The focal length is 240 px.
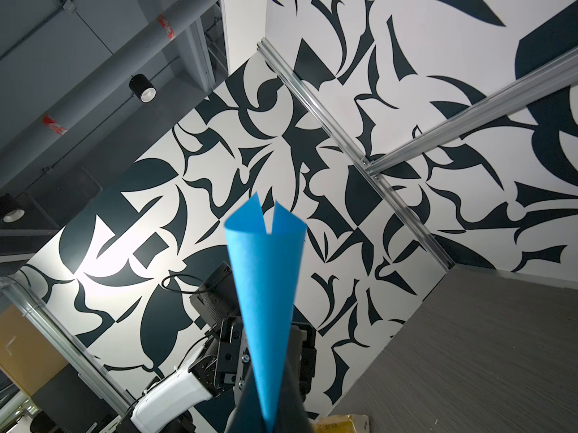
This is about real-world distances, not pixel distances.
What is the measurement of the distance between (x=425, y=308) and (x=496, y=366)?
25.0cm

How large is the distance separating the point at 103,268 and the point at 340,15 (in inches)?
33.94

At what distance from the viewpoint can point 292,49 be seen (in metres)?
0.702

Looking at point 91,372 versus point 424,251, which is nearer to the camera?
point 91,372

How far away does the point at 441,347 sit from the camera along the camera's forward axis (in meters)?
0.625

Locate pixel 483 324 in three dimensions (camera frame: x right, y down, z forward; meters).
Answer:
(0.454, 0.237, 0.594)

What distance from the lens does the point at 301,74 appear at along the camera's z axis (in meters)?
0.751

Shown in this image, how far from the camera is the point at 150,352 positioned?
0.703 metres

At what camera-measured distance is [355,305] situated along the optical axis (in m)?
0.814

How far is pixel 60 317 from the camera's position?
0.662m

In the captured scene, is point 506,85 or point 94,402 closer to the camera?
point 506,85

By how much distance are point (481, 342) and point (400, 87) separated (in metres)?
0.557

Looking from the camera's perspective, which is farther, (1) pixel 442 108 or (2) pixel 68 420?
(2) pixel 68 420

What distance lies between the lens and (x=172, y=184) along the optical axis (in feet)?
2.372

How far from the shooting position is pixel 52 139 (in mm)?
1633

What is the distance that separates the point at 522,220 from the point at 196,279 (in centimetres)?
82.6

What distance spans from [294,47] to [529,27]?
50.4 centimetres

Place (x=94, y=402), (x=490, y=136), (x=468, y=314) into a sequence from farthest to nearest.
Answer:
(x=94, y=402), (x=468, y=314), (x=490, y=136)

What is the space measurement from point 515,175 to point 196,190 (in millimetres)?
764

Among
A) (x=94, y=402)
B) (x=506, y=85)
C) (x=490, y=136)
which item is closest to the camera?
(x=506, y=85)

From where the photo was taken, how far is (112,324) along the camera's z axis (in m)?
0.686

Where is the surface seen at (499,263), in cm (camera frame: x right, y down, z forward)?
(56.5, 12.0, 69.0)

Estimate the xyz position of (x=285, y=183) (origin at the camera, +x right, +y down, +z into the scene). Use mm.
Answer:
(-15, -100, 787)
